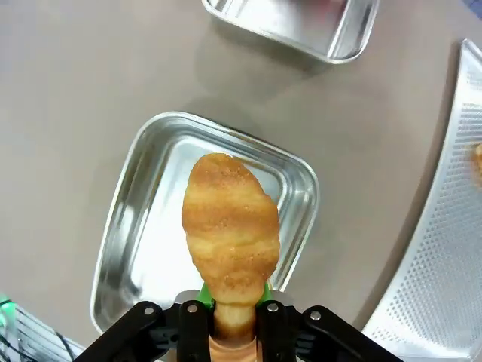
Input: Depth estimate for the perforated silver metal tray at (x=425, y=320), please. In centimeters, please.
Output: Somewhere near 25.7 cm.
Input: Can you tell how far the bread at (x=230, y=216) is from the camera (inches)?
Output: Estimated at 4.1 in.
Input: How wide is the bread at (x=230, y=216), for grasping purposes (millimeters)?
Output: Approximately 37 mm.
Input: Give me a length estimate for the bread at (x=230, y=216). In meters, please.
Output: 0.069 m or so.
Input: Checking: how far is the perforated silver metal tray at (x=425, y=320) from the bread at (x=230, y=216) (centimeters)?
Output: My estimate is 32.3 cm.
